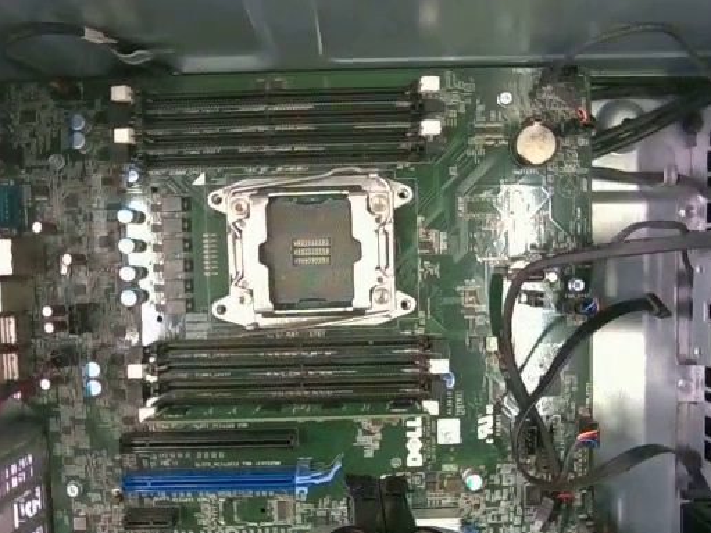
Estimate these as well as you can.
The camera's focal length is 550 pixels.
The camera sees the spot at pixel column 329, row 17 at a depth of 22.8 centimeters.
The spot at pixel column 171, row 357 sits 27.8 centimeters from the camera.
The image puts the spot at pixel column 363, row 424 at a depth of 28.0 centimeters.
